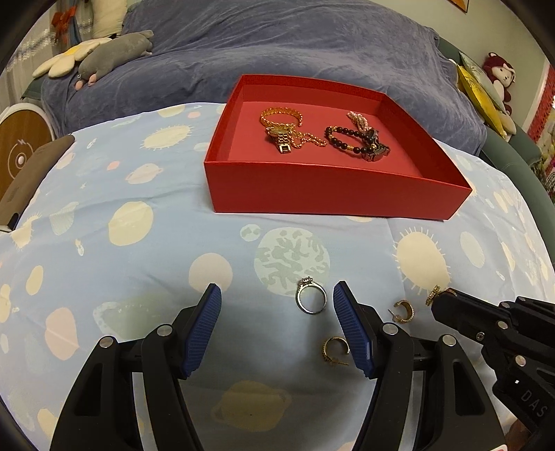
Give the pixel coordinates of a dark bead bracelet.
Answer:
[342, 137]

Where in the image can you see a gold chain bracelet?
(281, 119)

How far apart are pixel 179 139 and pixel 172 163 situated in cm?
5.2

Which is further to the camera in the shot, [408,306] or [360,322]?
[408,306]

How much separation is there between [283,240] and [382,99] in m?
0.32

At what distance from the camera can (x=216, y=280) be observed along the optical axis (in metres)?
0.13

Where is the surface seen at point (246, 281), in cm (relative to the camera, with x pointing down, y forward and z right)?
(3.5, 13.4, -2.0)

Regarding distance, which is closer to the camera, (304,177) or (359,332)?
(359,332)

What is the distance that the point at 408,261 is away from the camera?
0.506 feet

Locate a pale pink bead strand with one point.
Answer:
[359,119]

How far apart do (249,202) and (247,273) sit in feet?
0.17

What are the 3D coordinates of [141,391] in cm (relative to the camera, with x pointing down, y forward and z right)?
(9.8, 8.0, -8.2)

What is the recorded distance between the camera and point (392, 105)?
0.880ft

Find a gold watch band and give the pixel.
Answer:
[281, 140]

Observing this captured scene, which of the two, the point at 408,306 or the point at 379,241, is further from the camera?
the point at 379,241

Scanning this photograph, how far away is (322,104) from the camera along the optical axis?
1.019 feet

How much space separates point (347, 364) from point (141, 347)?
4.38 inches

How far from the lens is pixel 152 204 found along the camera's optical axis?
0.16 meters

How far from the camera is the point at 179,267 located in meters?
0.13

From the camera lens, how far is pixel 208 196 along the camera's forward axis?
0.17m

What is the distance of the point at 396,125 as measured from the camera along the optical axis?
26.9 cm

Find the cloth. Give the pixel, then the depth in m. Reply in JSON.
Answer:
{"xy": [138, 250], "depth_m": 0.138}
